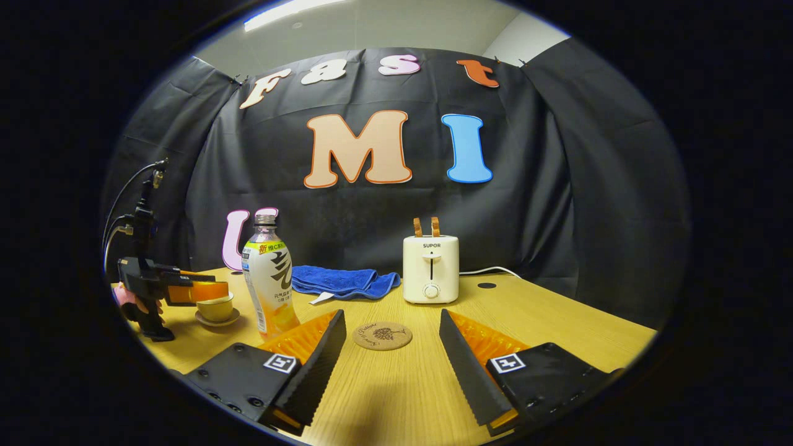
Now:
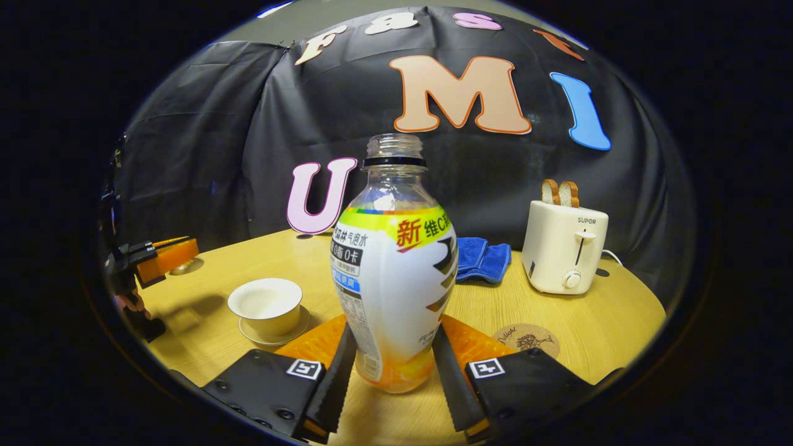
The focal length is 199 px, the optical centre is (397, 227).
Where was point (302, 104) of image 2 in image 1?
[238, 152]
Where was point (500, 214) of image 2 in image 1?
[392, 249]
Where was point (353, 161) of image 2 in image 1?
[275, 210]
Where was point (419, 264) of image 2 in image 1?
[265, 260]
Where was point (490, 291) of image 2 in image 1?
[370, 304]
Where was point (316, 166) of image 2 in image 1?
[246, 213]
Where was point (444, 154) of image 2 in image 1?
[342, 205]
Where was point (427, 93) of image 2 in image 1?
[331, 152]
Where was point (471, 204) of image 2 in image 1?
[367, 242]
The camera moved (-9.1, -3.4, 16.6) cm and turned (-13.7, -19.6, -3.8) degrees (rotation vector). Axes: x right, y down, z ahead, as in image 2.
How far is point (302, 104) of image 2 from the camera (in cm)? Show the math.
Same point in image 1: (238, 152)
Lens distortion: too large to triangulate
Depth by eye ≈ 68.8 cm
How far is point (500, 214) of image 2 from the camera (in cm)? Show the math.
Same point in image 1: (392, 249)
Lens distortion: too large to triangulate
Depth by eye ≈ 55.7 cm
